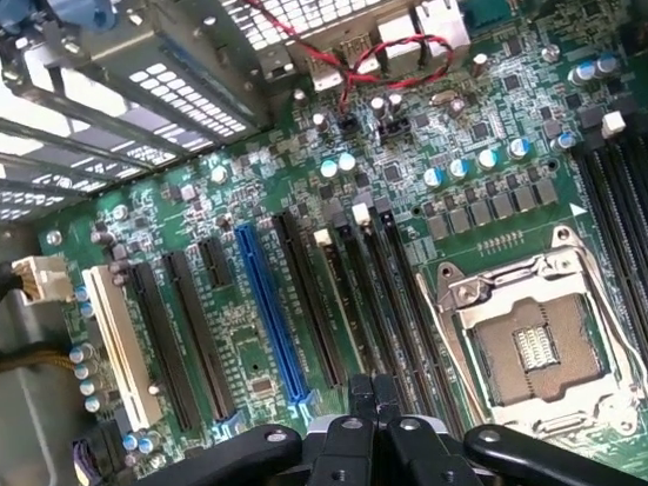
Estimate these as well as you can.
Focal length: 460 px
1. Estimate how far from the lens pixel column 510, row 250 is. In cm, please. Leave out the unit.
21.7
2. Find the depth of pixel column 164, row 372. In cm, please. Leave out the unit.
23.5
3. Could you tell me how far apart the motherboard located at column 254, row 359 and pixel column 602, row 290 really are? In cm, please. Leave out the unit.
17.0
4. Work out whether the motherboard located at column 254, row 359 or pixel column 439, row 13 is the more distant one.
motherboard located at column 254, row 359
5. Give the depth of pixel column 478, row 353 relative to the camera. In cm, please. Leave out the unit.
21.7
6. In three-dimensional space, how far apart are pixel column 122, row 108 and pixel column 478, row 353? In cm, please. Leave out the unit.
18.3
